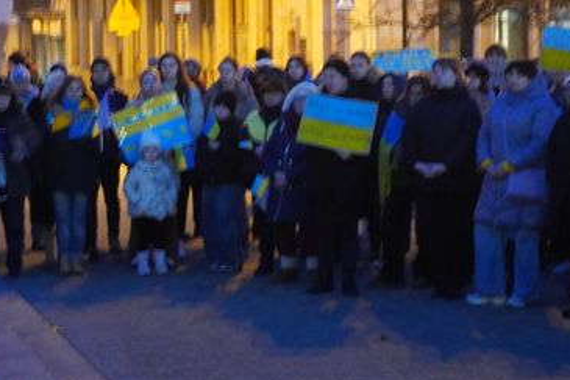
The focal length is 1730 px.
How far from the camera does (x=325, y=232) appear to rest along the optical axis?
14610 millimetres

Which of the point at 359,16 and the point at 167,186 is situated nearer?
the point at 167,186

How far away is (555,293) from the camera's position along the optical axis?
588 inches

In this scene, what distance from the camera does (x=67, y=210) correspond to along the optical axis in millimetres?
16207

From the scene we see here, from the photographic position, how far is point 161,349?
12.2 m

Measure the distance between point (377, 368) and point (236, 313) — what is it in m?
2.59

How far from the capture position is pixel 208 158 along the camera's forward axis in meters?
16.6

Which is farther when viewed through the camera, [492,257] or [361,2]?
[361,2]

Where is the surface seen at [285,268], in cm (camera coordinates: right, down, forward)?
(0, 71, 1565)

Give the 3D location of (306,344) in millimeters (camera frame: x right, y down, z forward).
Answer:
(155, 1096, 12296)

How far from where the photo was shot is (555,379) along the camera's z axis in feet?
35.8

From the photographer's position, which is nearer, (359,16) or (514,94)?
(514,94)

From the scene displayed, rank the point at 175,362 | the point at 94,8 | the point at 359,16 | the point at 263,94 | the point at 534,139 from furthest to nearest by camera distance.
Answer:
1. the point at 94,8
2. the point at 359,16
3. the point at 263,94
4. the point at 534,139
5. the point at 175,362

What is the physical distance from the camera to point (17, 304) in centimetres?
1405

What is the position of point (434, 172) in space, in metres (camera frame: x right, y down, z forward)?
(1.25, -0.14, 14.50)

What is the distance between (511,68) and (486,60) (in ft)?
8.39

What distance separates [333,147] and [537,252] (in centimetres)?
193

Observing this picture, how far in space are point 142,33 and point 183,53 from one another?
733cm

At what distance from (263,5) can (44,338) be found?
119 ft

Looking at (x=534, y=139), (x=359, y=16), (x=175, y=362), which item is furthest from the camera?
(x=359, y=16)

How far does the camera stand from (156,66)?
1916 cm

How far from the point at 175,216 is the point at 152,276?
0.78 m

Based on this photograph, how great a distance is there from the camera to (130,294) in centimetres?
1490
